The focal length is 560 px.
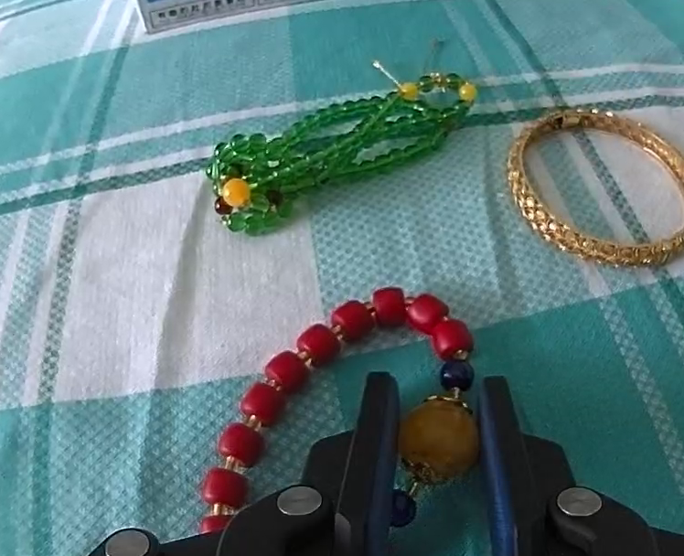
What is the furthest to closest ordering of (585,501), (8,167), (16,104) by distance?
(16,104)
(8,167)
(585,501)

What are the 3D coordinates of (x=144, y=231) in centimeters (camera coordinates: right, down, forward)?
(-6.1, -1.3, 16.6)

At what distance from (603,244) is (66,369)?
151 millimetres

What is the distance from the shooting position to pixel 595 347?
0.436 feet

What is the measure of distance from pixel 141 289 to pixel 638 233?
5.80 inches

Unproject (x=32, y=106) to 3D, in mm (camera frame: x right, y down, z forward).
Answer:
(-139, -71, 213)

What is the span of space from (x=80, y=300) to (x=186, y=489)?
66 millimetres

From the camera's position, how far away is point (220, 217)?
0.548 ft

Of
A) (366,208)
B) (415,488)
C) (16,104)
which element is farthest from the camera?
(16,104)

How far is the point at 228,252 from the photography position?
159 mm

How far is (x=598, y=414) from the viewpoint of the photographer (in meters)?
0.12

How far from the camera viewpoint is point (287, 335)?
0.14 metres

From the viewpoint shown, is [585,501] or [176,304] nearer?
[585,501]

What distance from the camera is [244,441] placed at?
0.396 ft

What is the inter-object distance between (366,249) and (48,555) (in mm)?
117

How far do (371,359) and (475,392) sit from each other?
26 millimetres

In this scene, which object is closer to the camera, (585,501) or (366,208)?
(585,501)

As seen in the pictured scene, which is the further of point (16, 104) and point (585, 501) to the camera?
point (16, 104)

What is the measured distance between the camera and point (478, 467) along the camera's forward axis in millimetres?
117

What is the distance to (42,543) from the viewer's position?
11.1 centimetres

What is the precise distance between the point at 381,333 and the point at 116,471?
0.07 meters

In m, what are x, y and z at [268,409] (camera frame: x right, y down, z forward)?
(-0.017, 0.030, 0.126)

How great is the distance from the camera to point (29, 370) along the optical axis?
5.48 inches
